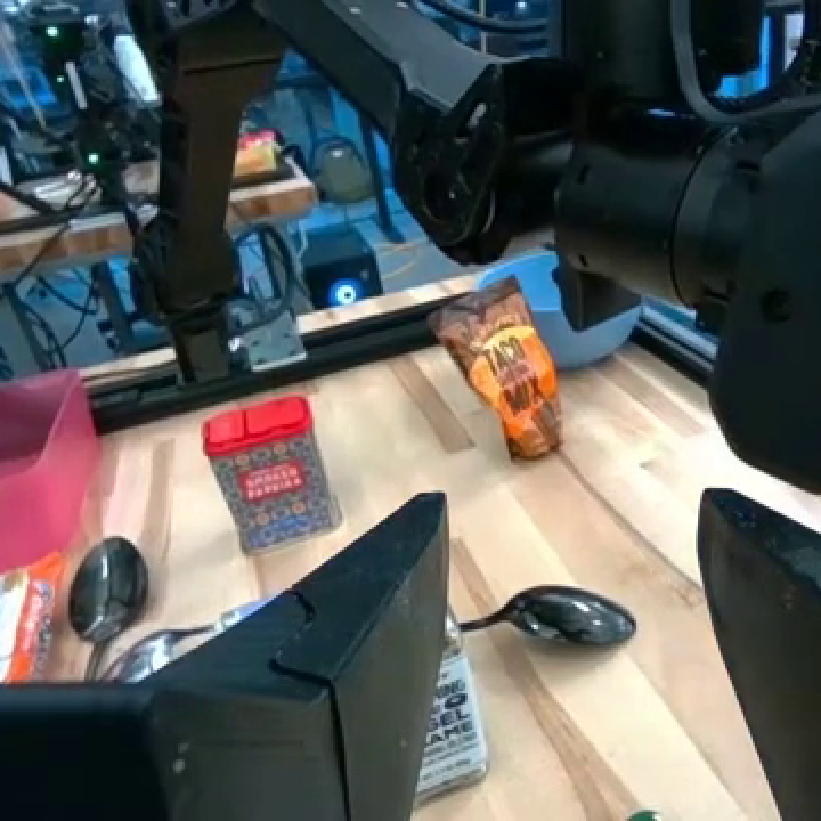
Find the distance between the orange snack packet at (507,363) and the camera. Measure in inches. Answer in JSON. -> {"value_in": 20}
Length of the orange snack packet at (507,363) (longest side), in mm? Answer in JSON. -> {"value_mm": 120}
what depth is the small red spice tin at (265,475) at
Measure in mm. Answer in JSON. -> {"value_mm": 454}
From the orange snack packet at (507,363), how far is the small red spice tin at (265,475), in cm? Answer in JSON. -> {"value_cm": 17}
